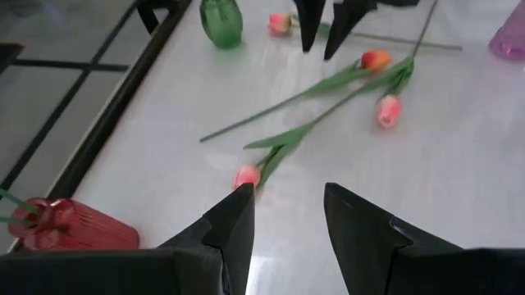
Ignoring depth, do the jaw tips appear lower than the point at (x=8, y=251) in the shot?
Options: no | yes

no

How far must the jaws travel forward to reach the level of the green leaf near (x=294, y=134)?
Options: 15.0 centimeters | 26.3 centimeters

26.3 centimeters

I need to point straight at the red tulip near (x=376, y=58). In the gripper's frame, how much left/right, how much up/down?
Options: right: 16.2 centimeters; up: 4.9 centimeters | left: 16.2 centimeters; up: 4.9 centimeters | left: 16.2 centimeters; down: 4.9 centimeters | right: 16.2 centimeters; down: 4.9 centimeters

right: 16.2 centimeters; up: 4.9 centimeters

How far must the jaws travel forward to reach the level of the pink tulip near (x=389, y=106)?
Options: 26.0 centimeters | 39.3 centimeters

26.0 centimeters

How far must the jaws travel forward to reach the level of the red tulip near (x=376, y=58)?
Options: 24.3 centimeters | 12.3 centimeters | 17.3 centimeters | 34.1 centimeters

34.1 centimeters

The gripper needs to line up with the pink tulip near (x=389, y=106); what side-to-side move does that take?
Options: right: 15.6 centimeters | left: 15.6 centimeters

right: 15.6 centimeters

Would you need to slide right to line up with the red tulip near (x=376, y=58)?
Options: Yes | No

Yes

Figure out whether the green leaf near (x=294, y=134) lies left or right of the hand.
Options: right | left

right

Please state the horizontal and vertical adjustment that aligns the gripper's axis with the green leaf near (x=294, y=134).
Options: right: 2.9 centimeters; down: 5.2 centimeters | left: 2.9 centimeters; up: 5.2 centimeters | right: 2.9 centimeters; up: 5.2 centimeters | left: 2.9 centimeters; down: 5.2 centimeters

right: 2.9 centimeters; down: 5.2 centimeters

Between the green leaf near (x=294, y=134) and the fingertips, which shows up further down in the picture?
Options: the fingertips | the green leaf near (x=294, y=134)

the fingertips

